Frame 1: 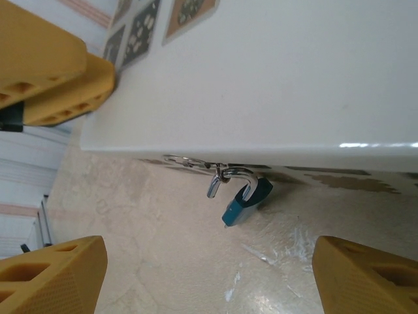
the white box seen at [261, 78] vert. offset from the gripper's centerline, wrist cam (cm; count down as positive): -6.1
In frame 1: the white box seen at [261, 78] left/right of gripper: right
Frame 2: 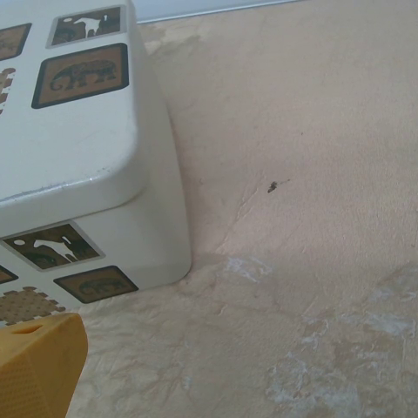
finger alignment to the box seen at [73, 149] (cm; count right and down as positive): [-6.3, -3.7]
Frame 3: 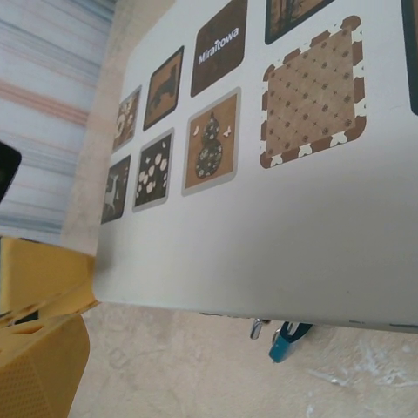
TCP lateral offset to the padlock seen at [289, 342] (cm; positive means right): 1.7
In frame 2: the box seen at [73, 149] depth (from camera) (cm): 11.7
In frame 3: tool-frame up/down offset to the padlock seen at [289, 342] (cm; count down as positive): 8.3
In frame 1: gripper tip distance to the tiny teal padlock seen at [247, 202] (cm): 4.5
